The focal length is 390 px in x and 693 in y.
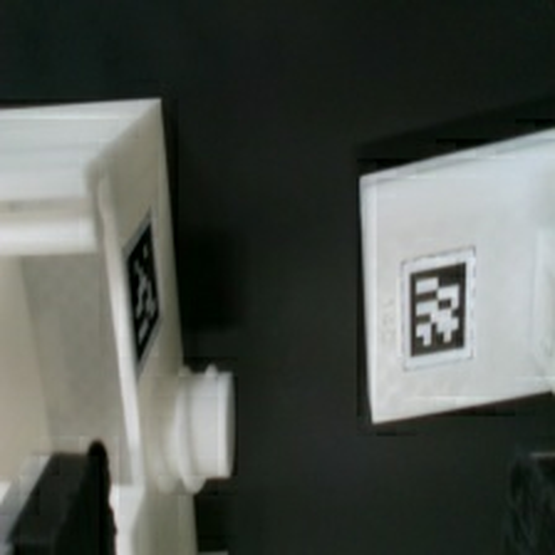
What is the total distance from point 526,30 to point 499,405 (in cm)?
8.6

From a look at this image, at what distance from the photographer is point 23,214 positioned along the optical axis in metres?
0.10

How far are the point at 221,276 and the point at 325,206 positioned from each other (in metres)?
0.04

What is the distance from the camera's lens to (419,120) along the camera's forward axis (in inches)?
5.71

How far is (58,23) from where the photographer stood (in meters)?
0.14

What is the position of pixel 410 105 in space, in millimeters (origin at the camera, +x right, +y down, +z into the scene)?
(47, -35, 144)

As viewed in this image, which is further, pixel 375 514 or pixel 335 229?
pixel 375 514

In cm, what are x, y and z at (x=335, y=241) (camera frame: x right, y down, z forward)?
(2.2, -0.7, 15.6)

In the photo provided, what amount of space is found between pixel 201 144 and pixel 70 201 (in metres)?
0.06

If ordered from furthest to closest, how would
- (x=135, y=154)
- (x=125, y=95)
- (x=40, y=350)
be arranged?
(x=40, y=350)
(x=125, y=95)
(x=135, y=154)

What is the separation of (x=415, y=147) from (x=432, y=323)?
0.04 m

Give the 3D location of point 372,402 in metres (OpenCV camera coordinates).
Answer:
(0.037, 0.029, 0.156)

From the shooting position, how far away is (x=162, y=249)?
146mm

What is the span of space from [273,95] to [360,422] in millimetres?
88

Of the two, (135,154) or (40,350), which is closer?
(135,154)

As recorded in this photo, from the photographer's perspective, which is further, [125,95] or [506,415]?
[506,415]

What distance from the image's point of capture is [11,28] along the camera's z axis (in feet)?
0.47

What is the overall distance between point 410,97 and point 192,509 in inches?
5.33

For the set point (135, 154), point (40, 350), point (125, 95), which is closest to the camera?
point (135, 154)

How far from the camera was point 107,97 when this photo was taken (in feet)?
0.48

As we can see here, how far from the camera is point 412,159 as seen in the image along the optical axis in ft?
0.49

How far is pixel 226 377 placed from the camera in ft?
0.45

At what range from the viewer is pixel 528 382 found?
0.15 metres
